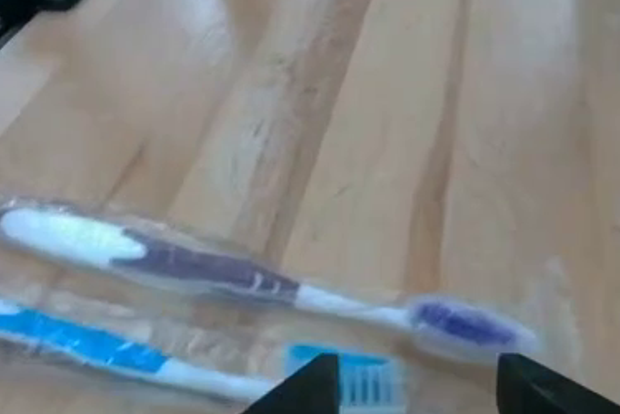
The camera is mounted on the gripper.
The lateral correction needed for the toothbrush at (457, 330) is to the right.
